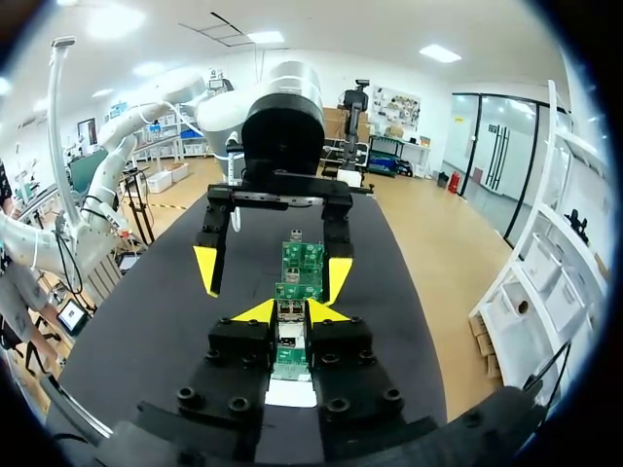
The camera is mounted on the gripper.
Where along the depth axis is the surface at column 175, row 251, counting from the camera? 46.3cm
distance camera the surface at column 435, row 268 150.7cm
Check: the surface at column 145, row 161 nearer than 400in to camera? Yes
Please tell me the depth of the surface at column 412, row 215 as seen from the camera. 229.0cm
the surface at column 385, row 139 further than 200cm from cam Yes
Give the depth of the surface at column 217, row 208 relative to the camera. 17.3cm
